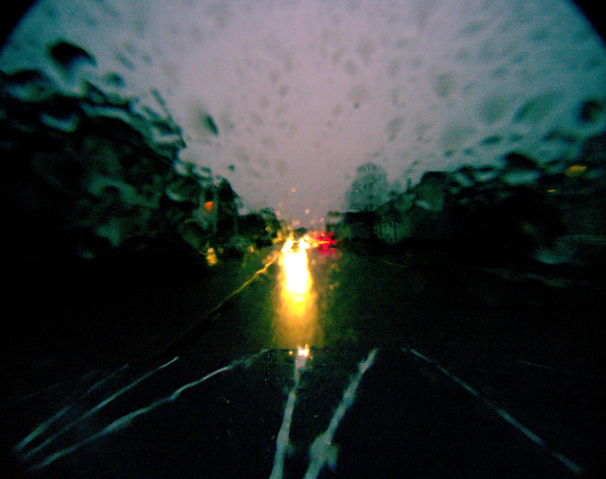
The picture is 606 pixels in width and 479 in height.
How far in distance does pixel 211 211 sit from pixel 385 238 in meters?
26.0

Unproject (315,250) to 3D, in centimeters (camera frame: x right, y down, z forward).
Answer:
(150, 111, 2745)

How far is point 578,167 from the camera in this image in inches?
452

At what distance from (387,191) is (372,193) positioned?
2.01 m

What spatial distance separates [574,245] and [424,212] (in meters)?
16.0

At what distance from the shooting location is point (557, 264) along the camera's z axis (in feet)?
32.2

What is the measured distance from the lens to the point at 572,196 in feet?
38.4

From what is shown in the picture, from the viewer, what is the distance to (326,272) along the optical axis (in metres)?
10.1

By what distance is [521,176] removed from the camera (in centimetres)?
2267

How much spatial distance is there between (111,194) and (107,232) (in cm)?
182

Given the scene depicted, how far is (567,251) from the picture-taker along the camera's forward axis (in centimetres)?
1000

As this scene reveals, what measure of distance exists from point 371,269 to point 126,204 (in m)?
12.9

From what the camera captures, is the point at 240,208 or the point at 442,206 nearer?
the point at 442,206

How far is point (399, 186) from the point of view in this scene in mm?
23217

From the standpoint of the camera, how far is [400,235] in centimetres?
3164

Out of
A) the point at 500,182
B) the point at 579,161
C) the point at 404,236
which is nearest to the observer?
the point at 579,161

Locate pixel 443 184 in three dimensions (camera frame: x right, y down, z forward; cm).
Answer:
(1491, -615, 2276)

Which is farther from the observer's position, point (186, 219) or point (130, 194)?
point (186, 219)

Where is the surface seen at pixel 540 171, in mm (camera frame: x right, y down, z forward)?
(25721, -7680, 23140)

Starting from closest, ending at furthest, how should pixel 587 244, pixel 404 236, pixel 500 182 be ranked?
pixel 587 244
pixel 500 182
pixel 404 236

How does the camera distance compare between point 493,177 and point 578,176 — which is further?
point 493,177

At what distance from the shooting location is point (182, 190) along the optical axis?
16075 millimetres

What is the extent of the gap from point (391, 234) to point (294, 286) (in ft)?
101
